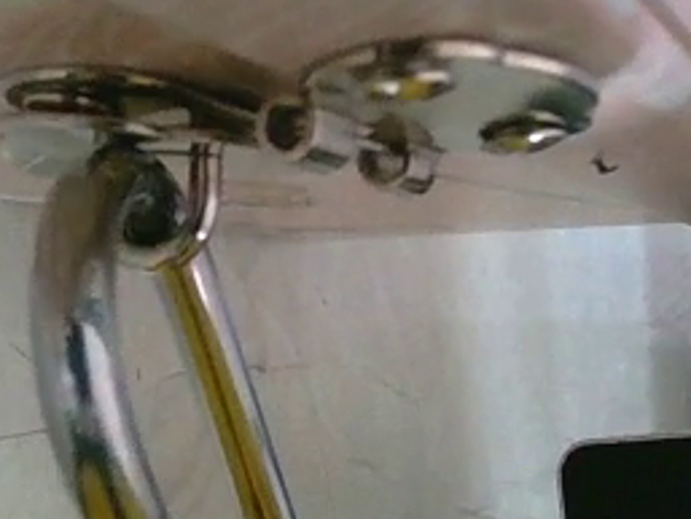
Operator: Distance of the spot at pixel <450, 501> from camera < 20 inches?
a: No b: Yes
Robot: b: Yes
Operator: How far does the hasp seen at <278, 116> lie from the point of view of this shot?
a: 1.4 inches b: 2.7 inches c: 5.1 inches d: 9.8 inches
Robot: b: 2.7 inches
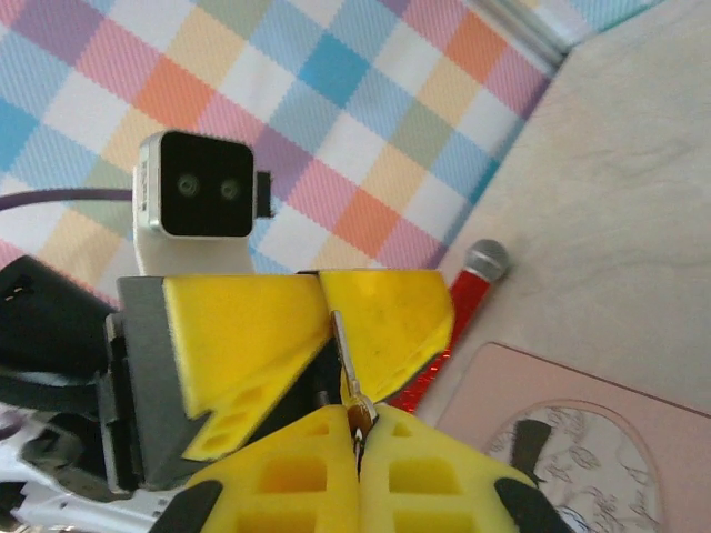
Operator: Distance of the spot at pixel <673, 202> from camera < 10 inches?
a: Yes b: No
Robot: b: No
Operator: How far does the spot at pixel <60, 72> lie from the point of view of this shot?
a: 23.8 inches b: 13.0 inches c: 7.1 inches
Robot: a: 23.8 inches
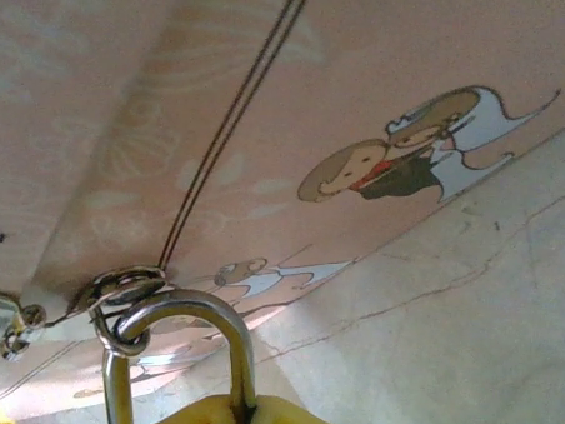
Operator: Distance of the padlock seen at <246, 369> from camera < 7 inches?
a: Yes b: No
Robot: a: Yes
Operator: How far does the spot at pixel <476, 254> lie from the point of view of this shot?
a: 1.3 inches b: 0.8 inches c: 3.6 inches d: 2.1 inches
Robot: c: 3.6 inches
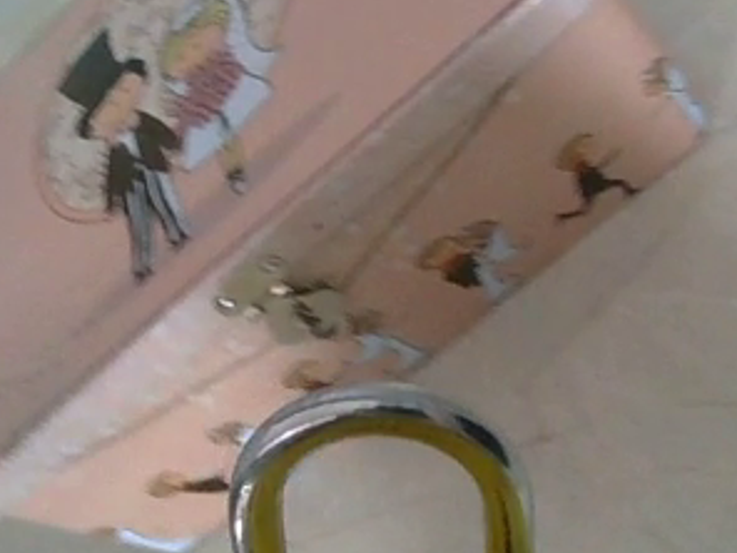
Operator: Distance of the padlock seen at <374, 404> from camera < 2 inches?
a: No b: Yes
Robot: a: No
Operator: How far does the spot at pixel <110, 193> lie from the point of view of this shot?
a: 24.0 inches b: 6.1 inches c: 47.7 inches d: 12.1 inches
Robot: d: 12.1 inches
